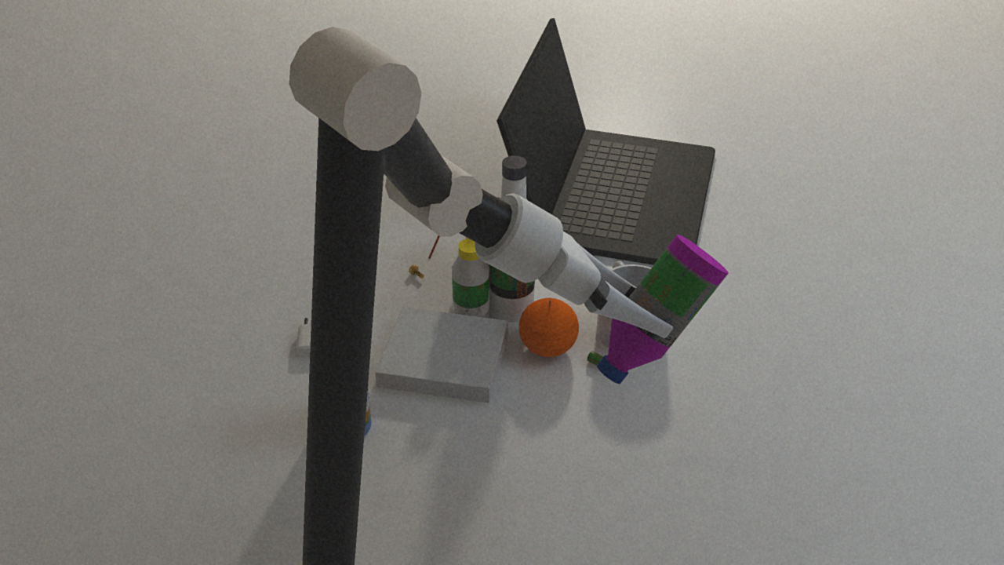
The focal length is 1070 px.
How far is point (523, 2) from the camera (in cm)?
221.5
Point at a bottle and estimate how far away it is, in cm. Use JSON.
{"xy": [470, 282], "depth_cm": 136.9}
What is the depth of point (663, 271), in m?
1.033
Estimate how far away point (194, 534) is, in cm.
115.0
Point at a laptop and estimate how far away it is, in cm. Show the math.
Pixel: (600, 169)
Opposite edges: (513, 88), (697, 238)
Span in pixels = √((697 - 513)² + (238 - 88)²) = 237 px
True span ≈ 34.5 cm
Depth = focal length · true span / span in pixels = 1070 · 34.5 / 237 = 155.8 cm
